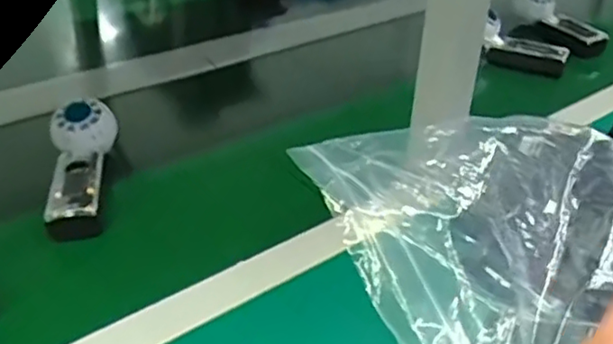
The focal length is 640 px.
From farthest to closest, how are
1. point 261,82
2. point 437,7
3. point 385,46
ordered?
1. point 261,82
2. point 385,46
3. point 437,7

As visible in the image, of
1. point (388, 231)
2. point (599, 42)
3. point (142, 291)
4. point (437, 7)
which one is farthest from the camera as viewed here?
point (599, 42)

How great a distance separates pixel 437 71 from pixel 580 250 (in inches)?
7.58

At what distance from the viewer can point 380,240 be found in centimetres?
48.1

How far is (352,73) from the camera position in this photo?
1221 millimetres

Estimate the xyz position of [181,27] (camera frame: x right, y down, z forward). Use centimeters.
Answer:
(-28.3, -32.8, 144.9)

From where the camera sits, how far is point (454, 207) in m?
0.48

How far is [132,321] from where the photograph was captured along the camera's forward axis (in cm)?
47.4

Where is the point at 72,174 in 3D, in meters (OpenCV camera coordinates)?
(-0.219, 0.002, 0.597)

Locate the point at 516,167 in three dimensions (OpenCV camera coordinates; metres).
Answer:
(0.180, -0.004, 0.547)

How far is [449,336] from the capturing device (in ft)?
1.44

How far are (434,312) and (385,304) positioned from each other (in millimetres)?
36

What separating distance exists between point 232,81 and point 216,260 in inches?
24.99

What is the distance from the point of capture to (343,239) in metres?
0.49

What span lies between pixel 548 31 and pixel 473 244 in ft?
2.07

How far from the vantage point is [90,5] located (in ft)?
3.83

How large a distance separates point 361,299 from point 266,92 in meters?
0.91

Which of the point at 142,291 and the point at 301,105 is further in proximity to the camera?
the point at 301,105

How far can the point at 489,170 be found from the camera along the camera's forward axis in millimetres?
519

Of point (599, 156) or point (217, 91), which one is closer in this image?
point (599, 156)

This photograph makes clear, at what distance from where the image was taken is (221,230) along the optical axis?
0.80 m

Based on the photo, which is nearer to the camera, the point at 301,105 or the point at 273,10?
the point at 273,10

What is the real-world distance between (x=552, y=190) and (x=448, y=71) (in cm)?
13.9
